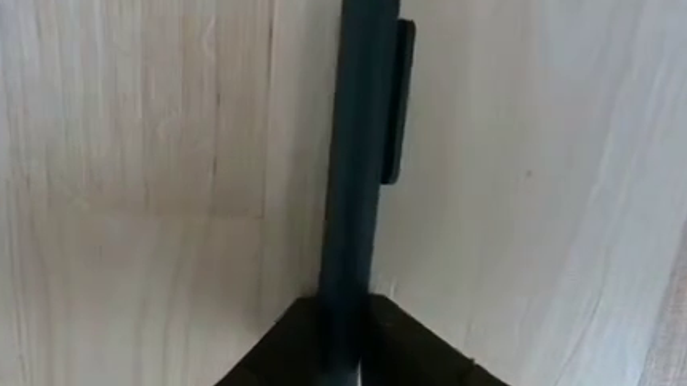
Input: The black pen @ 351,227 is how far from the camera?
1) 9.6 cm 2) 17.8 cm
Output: 1
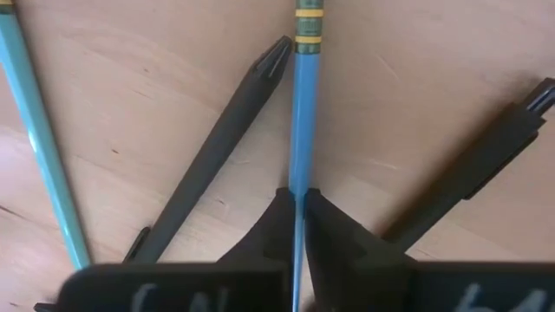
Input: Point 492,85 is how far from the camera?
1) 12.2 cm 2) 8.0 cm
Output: 2
